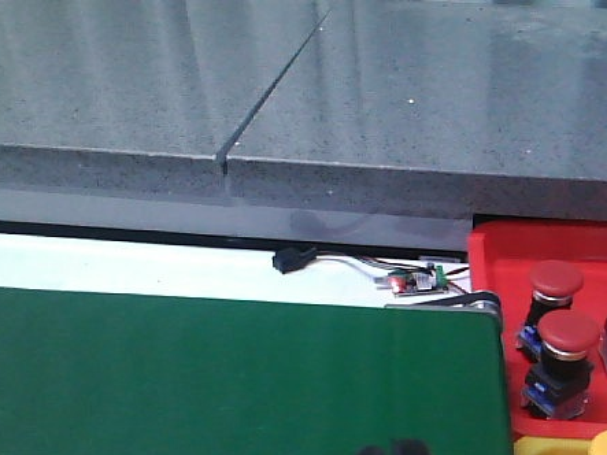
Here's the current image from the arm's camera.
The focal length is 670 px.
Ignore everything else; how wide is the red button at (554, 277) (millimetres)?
35mm

